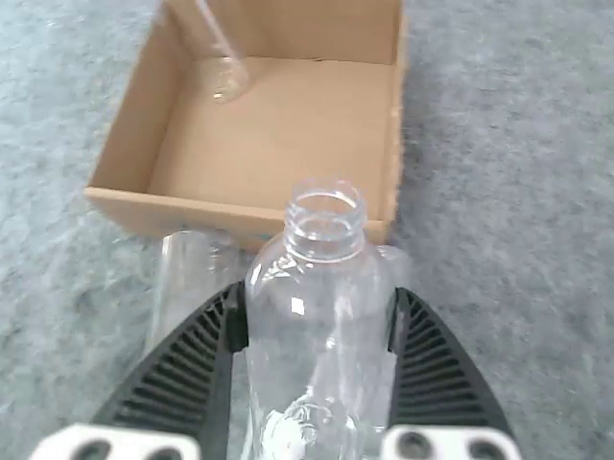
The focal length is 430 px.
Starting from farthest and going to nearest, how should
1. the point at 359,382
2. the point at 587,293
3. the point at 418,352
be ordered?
the point at 587,293, the point at 359,382, the point at 418,352

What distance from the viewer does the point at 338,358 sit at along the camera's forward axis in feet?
0.408

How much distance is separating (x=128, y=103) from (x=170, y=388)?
215mm

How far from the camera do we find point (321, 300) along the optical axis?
0.119m

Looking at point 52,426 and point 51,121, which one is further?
point 51,121

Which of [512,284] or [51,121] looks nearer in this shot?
[512,284]

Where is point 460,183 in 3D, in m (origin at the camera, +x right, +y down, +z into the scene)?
(0.087, -0.029, 0.261)

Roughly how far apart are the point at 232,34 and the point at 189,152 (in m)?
0.090

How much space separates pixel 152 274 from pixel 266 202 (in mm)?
80

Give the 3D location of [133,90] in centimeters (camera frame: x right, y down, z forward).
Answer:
(-11.0, -8.5, 26.2)

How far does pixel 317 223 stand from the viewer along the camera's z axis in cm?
11.9

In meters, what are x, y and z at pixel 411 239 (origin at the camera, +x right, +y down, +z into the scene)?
(0.055, 0.005, 0.250)

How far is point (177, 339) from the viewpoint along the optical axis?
0.106 meters

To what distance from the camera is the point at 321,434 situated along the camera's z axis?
0.450ft

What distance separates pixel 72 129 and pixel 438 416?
0.322m

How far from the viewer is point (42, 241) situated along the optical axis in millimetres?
277

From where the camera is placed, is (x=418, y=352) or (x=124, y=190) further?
(x=124, y=190)

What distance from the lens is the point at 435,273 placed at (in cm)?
24.2

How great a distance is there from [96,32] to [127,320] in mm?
243

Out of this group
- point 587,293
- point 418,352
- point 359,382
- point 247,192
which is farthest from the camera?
point 247,192

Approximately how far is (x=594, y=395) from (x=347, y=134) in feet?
0.648

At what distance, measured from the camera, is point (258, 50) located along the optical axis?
12.30 inches

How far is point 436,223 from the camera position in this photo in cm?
25.3
